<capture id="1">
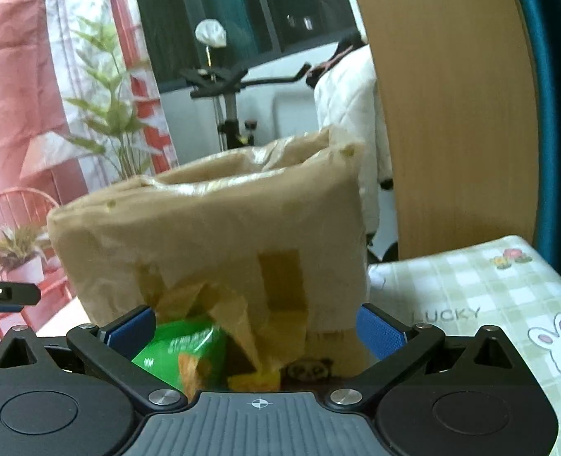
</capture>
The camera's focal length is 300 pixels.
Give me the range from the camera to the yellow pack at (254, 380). 24.6 centimetres
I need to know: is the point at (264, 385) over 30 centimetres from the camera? No
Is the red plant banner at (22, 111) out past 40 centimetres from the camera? Yes
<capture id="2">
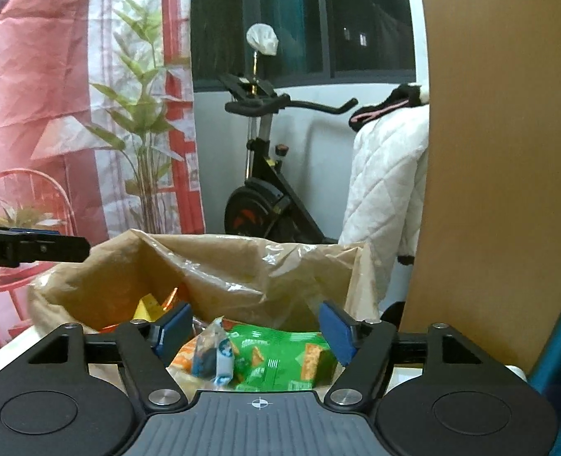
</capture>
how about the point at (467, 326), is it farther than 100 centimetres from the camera No
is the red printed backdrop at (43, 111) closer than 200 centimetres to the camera Yes
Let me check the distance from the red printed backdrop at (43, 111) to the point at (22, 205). 32.4 centimetres
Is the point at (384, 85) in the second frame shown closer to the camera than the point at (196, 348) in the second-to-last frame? No
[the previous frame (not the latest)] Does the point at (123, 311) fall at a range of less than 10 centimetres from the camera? No
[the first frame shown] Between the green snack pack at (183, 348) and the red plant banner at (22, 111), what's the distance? 108.4 centimetres
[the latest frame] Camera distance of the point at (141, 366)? 6.5 centimetres
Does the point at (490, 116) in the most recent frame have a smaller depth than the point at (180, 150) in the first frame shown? Yes
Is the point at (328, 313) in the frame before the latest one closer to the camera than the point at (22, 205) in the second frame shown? Yes
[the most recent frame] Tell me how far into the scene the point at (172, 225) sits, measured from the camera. 120.5 centimetres
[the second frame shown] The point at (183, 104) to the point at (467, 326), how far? 117.1 centimetres
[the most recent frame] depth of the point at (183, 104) 110.7 centimetres
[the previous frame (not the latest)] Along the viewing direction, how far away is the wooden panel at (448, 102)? 51.0 centimetres
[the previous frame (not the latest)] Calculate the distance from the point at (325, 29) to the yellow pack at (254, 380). 158.7 centimetres
